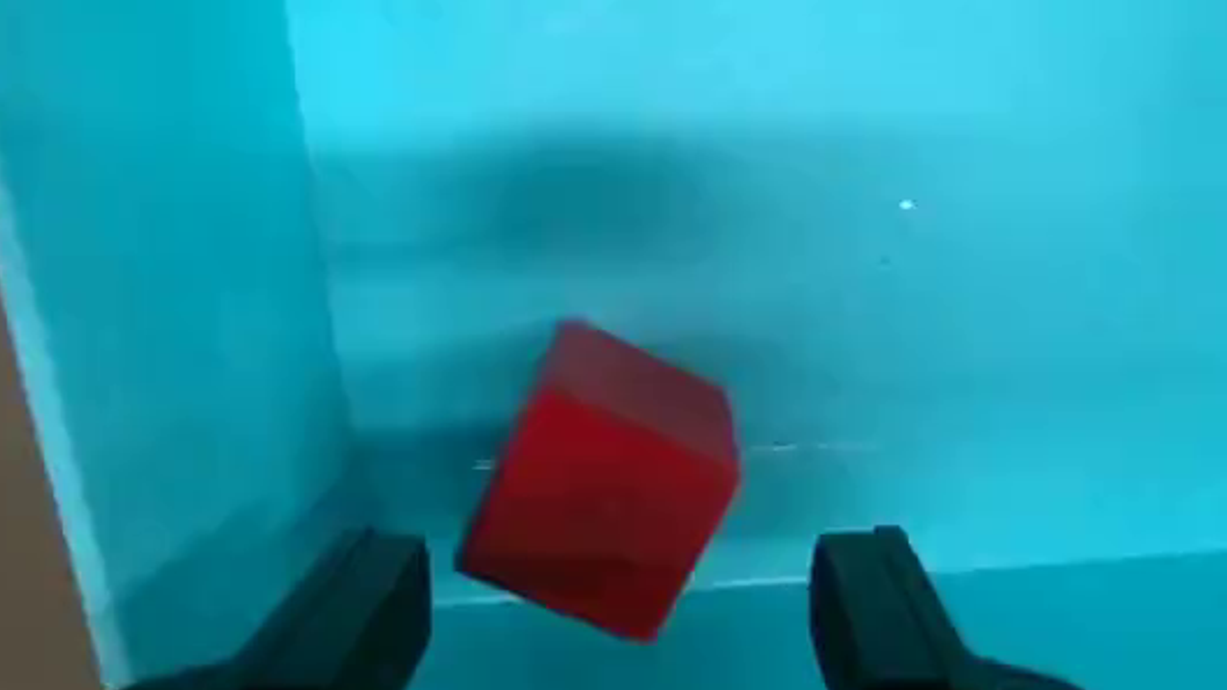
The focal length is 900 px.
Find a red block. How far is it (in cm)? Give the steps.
Pixel: (603, 477)
Opposite edges: (507, 440), (712, 535)
Size in the image = √((712 − 507)² + (535 − 440)²) = 226 px
Actual size ≈ 4.7 cm
Distance = focal length × actual size ÷ size in the image = 900 × 4.7 ÷ 226 = 18.7 cm
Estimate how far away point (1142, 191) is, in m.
0.237
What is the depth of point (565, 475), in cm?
18.5
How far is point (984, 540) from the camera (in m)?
0.265
